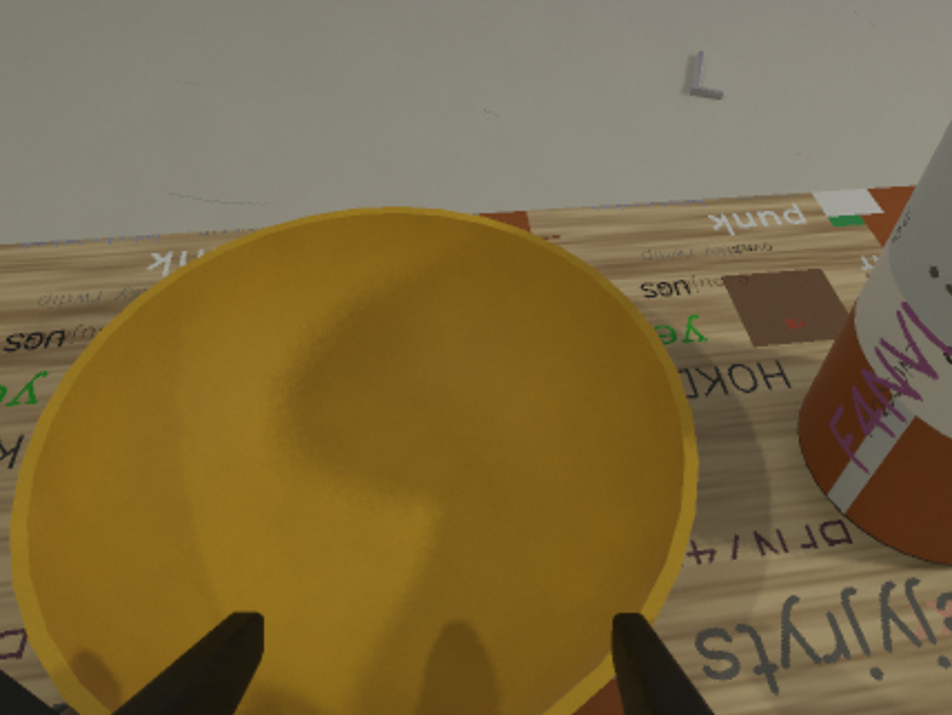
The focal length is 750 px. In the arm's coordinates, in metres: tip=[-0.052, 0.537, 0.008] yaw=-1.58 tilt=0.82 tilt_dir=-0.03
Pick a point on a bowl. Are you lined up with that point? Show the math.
Bowl: pixel (360, 496)
Going straight down, the gripper lands at: (445, 708)
Offset right in the picture ≈ -0.026 m
Offset up in the picture ≈ 0.054 m
Picture right, in the arm's axes = (cos(yaw), sin(yaw)) = (cos(-1.58), sin(-1.58)) = (-0.009, -1.000)
Picture up, in the arm's axes = (-sin(yaw), cos(yaw)) = (1.000, -0.009)
Move = offset right * picture right + offset up * picture up = -0.026 * (-0.009, -1.000) + 0.054 * (1.000, -0.009) = (0.054, 0.026) m
New position = tip + move = (-0.052, 0.537) + (0.054, 0.026) = (0.002, 0.563) m
Distance to move = sqrt(0.054^2 + 0.026^2) = 0.060 m
Lined up (within 0.02 m)? 0.060 >= 0.02, so no
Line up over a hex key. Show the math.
Hex key: pixel (697, 81)
Going straight down, the gripper lands at: (445, 708)
Offset right in the picture ≈ 0.103 m
Offset up in the picture ≈ 0.276 m
Picture right, in the arm's axes = (cos(yaw), sin(yaw)) = (cos(-1.58), sin(-1.58)) = (-0.009, -1.000)
Picture up, in the arm's axes = (-sin(yaw), cos(yaw)) = (1.000, -0.009)
Move = offset right * picture right + offset up * picture up = 0.103 * (-0.009, -1.000) + 0.276 * (1.000, -0.009) = (0.275, -0.105) m
New position = tip + move = (-0.052, 0.537) + (0.275, -0.105) = (0.223, 0.432) m
Distance to move = sqrt(0.275^2 + (-0.105)^2) = 0.294 m
Lined up before moving (within 0.02 m)? 0.294 >= 0.02, so no
